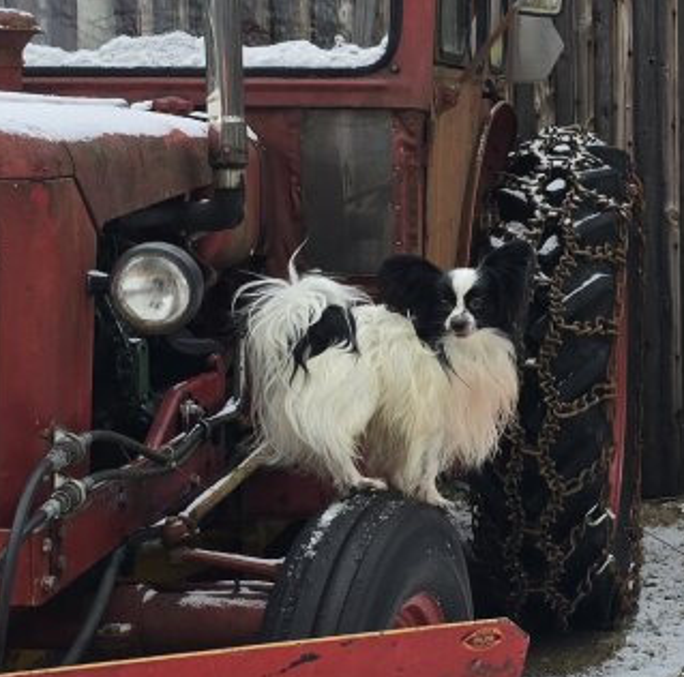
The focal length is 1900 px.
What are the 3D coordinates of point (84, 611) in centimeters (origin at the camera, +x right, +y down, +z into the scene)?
(-47, 49, 342)

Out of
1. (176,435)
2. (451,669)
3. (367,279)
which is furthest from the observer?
(367,279)

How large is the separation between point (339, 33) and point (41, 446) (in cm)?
154

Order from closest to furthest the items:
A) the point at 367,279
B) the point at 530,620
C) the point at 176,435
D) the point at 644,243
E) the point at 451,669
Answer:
1. the point at 451,669
2. the point at 176,435
3. the point at 367,279
4. the point at 530,620
5. the point at 644,243

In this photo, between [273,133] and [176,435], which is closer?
[176,435]

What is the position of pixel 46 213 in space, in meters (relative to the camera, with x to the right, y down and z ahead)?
(-0.48, -0.20, 3.05)

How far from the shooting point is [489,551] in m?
5.11

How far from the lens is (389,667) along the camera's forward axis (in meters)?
2.81

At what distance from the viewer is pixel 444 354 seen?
3.66m

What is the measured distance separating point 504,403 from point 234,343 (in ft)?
1.83

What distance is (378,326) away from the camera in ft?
11.8

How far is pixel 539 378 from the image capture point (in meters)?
4.90

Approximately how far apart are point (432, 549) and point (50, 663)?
0.74 metres

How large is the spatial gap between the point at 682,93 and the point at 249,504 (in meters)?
3.60

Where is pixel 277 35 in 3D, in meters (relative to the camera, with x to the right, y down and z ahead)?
(-0.15, -0.68, 4.29)

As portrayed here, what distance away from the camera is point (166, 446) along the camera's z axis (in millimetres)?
3428

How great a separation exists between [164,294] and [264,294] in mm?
519

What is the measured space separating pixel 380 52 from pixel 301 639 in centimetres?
165

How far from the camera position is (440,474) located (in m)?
3.83

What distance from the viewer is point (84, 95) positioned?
4240 mm

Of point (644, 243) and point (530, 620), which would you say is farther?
point (644, 243)

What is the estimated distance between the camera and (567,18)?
7307mm

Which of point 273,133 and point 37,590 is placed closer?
point 37,590
